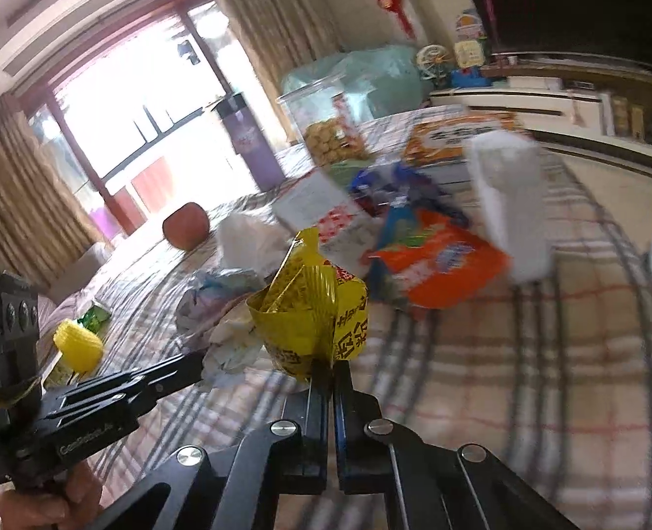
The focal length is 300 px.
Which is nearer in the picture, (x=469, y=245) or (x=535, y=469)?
(x=535, y=469)

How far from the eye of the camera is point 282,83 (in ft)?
7.101

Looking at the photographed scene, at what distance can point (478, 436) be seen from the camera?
4.11 inches

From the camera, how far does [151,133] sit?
9.794ft

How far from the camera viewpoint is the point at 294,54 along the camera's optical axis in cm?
216.4

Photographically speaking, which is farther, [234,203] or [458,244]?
[234,203]

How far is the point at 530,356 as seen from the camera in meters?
0.126

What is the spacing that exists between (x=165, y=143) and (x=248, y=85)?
1542 millimetres

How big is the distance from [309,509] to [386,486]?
0.077m

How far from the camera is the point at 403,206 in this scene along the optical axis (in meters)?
0.198

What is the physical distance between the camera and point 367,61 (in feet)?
5.901

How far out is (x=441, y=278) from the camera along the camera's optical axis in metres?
0.152

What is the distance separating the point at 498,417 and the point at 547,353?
44mm

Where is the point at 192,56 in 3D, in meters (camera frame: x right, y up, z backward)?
(-1.454, 2.348, -2.534)

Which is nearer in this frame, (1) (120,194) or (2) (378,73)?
(2) (378,73)

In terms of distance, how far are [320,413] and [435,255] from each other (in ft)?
0.364

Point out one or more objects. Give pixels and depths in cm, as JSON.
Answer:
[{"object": "orange snack bag", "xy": [437, 267], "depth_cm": 15.7}, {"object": "white paper roll", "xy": [511, 202], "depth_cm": 12.4}, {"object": "yellow snack wrapper", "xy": [313, 311], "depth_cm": 12.0}, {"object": "paper ball", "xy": [220, 314], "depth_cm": 18.5}]

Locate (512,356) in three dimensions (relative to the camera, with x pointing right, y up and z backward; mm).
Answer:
(97, -46, -131)
